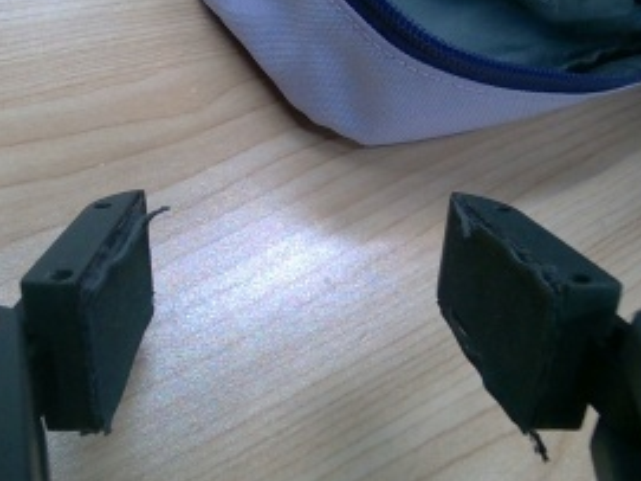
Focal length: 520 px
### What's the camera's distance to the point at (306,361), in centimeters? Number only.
12.2

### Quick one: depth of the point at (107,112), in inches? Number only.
5.4

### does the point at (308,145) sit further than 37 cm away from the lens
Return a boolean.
false

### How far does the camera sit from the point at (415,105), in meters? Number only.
0.141

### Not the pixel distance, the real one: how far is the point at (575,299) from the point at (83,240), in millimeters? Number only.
71

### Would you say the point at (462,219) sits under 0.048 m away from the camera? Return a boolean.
false

